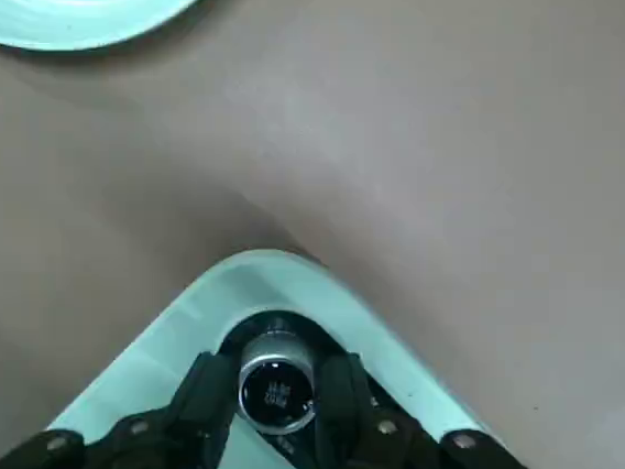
How far does the spot at (571, 319) lie from the point of view of this shot? Use cm.
approx. 22.8 centimetres
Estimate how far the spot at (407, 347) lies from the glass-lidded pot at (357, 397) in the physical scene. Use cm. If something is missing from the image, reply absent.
absent
Point to the small steel knob, then give the depth in cm. If something is missing from the image, reply absent.
(276, 392), 15.1 centimetres
